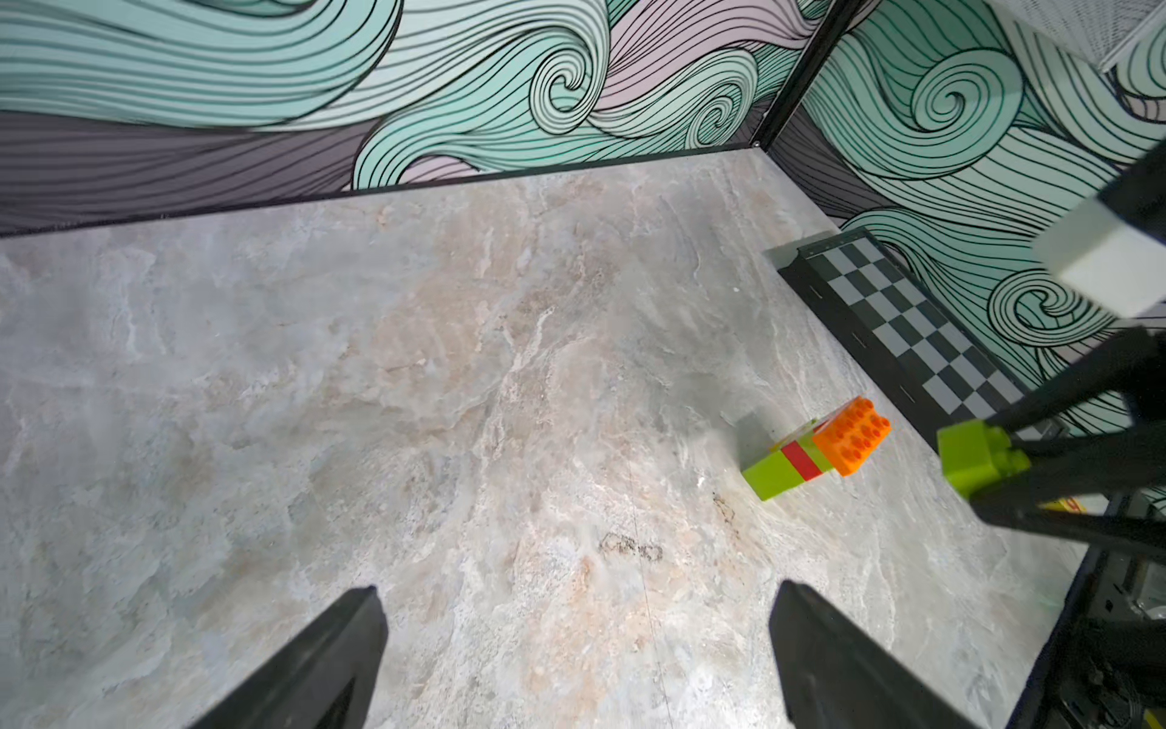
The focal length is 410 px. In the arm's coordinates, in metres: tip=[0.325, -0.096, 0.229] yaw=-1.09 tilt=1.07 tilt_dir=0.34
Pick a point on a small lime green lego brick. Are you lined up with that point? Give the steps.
Small lime green lego brick: pixel (981, 459)
Where the gripper would land, going straight down: (495, 640)
Offset right in the picture ≈ 0.214 m
Offset up in the picture ≈ 0.065 m
Picture right, in the arm's axes = (cos(yaw), sin(yaw)) = (cos(-1.09), sin(-1.09)) = (0.462, -0.887)
Picture up, in the arm's axes = (-sin(yaw), cos(yaw)) = (0.887, 0.462)
Move = offset right × picture right + offset up × picture up = 0.214 × (0.462, -0.887) + 0.065 × (0.887, 0.462) = (0.157, -0.160) m
Goal = tip + move = (0.325, -0.096) + (0.157, -0.160) = (0.482, -0.256) m
Length of the move = √(0.157² + (-0.160)²) = 0.224 m
Lined up (within 0.02 m)? 0.224 ≥ 0.02, so no
